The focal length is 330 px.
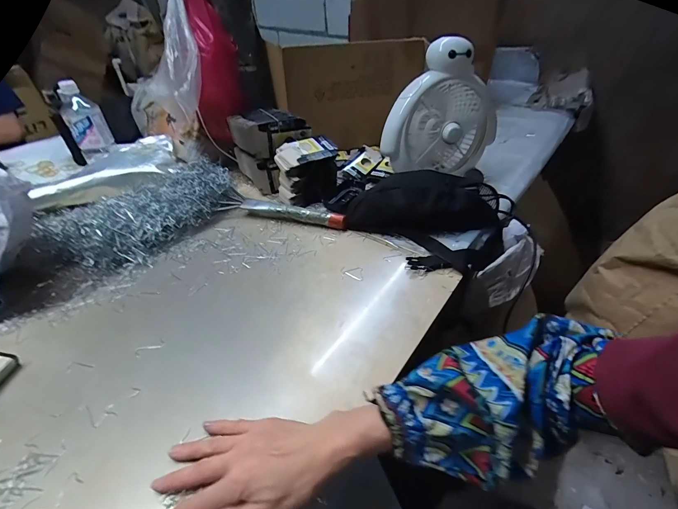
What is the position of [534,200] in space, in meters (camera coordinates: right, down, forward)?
(0.806, -0.221, 1.330)

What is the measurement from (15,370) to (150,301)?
0.16m

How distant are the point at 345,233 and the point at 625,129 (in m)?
1.31

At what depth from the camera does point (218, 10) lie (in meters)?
0.63

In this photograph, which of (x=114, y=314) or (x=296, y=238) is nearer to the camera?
(x=114, y=314)

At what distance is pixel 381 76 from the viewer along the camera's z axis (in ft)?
2.56

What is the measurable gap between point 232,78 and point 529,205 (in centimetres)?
121.5

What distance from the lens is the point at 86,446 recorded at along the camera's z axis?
336 mm

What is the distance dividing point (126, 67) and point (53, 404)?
2.58 m

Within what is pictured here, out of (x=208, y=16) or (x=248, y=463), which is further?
(x=208, y=16)

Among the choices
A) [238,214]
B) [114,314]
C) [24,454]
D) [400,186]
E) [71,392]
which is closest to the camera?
[24,454]

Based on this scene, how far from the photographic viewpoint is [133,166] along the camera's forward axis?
739mm

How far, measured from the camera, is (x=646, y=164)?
1.37 m

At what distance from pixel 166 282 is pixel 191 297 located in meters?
0.06

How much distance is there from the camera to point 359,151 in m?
0.80

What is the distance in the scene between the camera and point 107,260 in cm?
53.7

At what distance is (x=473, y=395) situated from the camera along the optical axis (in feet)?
0.90

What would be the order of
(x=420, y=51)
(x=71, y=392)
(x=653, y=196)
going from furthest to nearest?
(x=653, y=196) > (x=420, y=51) > (x=71, y=392)

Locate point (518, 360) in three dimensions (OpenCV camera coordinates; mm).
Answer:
(164, 97, 291)

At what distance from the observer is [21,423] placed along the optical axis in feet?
1.16

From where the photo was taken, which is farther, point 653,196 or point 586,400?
point 653,196

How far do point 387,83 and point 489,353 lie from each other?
703 millimetres

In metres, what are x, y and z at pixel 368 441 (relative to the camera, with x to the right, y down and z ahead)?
(0.026, 0.167, 0.286)
